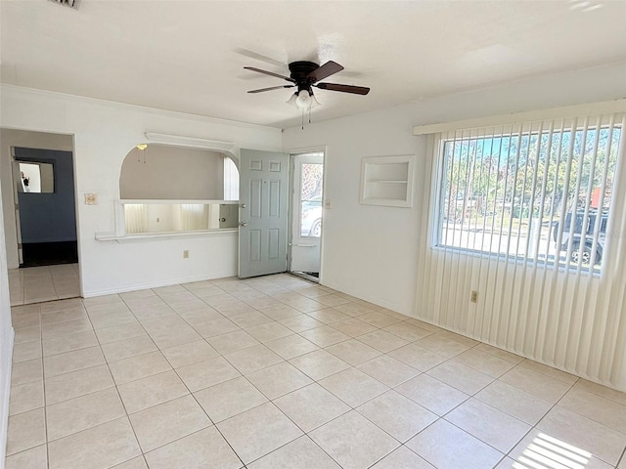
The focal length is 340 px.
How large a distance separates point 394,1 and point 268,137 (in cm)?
397

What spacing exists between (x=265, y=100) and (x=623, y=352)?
3.90 metres

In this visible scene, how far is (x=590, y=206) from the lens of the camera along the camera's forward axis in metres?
2.55

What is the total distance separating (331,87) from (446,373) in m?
2.45

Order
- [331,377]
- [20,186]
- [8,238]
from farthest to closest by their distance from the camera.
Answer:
1. [20,186]
2. [8,238]
3. [331,377]

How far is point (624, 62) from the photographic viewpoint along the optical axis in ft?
7.88

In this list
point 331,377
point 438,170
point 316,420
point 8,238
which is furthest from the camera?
point 8,238

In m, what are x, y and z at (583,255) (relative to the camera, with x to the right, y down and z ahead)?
(2.11, 0.16, 2.61)

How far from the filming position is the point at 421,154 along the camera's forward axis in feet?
12.1

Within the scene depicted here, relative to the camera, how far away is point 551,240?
2771mm

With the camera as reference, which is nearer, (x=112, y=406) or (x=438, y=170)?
(x=112, y=406)

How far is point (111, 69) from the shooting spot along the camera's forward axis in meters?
2.92

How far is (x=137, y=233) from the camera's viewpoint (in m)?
4.57

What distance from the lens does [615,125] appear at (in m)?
2.43

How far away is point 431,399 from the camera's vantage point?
92.5 inches

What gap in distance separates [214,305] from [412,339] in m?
2.32

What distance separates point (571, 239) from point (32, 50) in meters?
4.42

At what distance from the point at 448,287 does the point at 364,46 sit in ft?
8.09

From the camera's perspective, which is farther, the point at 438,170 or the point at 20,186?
the point at 20,186

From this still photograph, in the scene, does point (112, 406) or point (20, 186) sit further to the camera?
point (20, 186)

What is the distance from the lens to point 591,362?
2.63 m

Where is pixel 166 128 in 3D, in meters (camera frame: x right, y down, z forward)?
(-1.97, -1.43, 4.52)

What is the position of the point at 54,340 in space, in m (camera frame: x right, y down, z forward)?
(-2.35, 0.96, 3.04)
